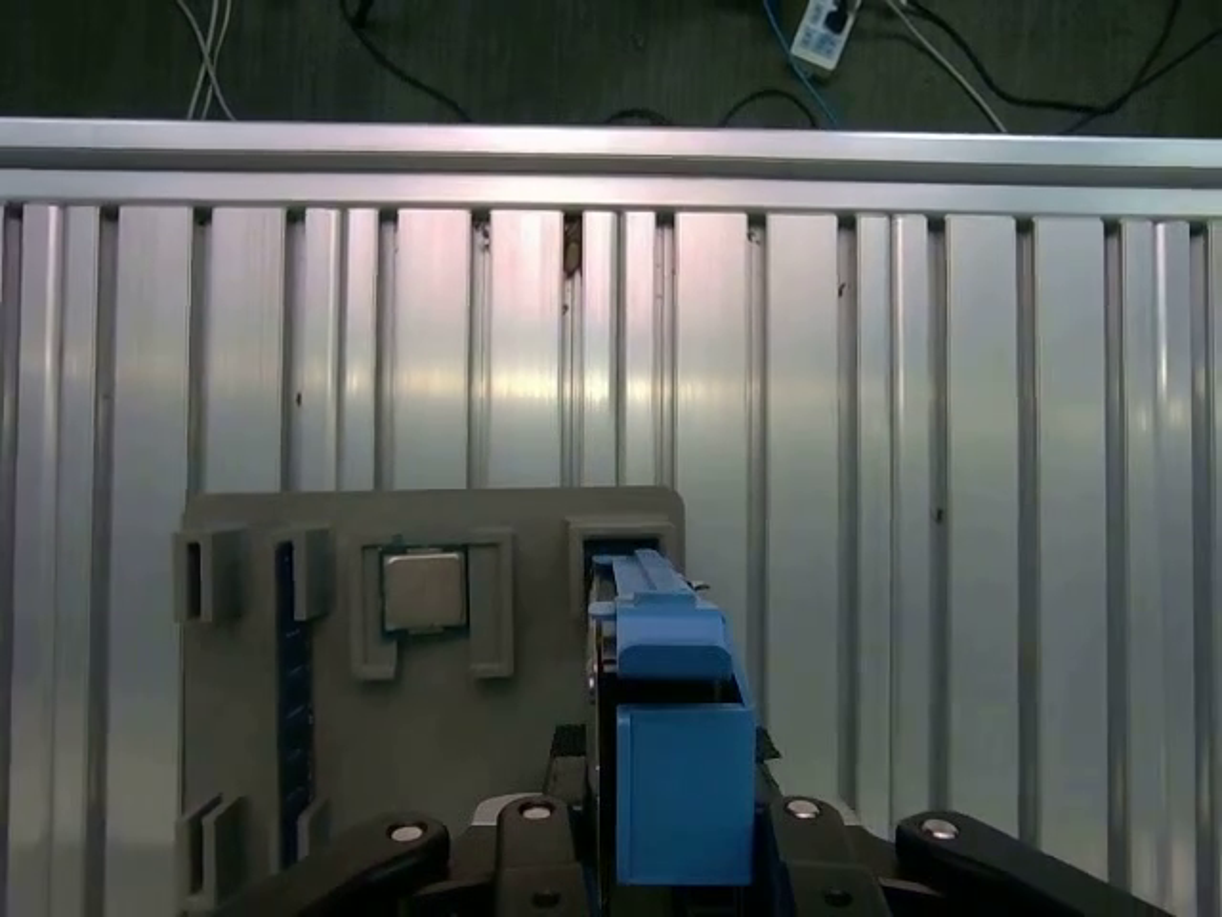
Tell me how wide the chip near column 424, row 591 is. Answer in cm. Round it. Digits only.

3

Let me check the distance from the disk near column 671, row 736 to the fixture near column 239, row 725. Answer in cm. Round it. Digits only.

26

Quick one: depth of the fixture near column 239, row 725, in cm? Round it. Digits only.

31

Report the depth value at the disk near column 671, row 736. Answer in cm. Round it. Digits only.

11

